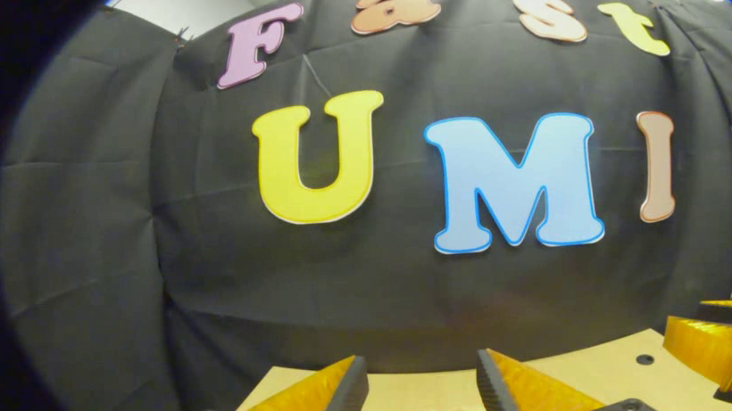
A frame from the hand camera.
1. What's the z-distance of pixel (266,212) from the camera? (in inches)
28.6 in
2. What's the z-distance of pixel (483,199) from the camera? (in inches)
23.6 in
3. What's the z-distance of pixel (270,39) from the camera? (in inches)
32.1 in
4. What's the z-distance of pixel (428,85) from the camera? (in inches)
26.0 in
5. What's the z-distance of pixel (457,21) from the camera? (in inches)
25.5 in
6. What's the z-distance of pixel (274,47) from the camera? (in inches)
31.7 in
